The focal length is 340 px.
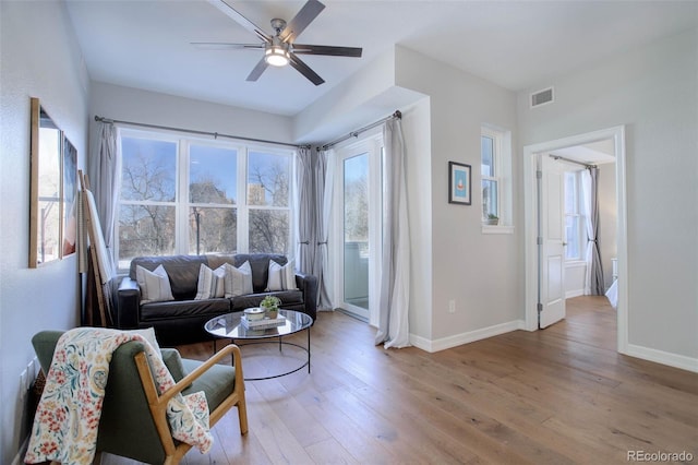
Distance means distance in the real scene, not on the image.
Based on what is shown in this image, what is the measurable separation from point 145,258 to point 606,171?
7.99 m

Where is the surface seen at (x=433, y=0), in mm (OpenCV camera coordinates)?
(637, -1746, 2547)

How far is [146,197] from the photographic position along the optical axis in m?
4.27

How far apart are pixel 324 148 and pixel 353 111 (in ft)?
4.68

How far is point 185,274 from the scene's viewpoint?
404cm

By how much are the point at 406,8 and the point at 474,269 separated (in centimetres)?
259

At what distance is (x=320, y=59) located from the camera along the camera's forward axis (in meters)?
3.38

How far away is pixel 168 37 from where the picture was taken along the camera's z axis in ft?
9.91

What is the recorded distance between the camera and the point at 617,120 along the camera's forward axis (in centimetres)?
332

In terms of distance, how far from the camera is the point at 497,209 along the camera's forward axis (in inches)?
166

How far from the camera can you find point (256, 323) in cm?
279

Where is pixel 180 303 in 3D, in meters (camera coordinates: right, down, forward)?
(-1.78, 0.75, 3.57)

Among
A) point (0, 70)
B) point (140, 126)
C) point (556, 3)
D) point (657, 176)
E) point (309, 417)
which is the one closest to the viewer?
point (0, 70)

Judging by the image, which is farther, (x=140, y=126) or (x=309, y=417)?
(x=140, y=126)

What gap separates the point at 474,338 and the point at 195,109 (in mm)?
4453

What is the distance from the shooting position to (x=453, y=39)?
307 cm

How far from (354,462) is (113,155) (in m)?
3.99

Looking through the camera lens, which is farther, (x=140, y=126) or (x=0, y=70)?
(x=140, y=126)

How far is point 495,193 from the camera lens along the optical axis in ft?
13.8

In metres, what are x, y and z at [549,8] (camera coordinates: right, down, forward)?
(1.56, -1.75, 2.64)

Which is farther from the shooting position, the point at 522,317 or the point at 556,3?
the point at 522,317

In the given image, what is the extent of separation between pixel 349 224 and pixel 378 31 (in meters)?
2.65

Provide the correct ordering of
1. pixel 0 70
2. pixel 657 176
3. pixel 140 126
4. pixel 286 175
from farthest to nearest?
pixel 286 175 > pixel 140 126 > pixel 657 176 > pixel 0 70
